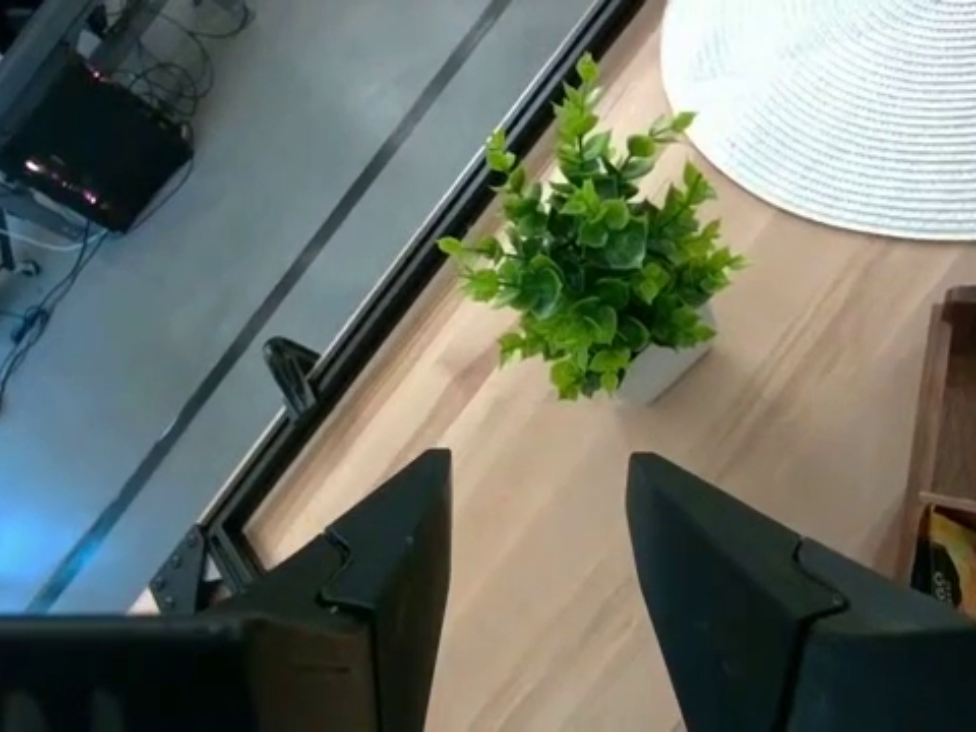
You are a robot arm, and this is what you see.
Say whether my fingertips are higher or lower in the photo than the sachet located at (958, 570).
Higher.
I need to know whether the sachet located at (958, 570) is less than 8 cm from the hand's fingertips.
Nope.
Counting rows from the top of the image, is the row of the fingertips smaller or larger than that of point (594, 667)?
Smaller.
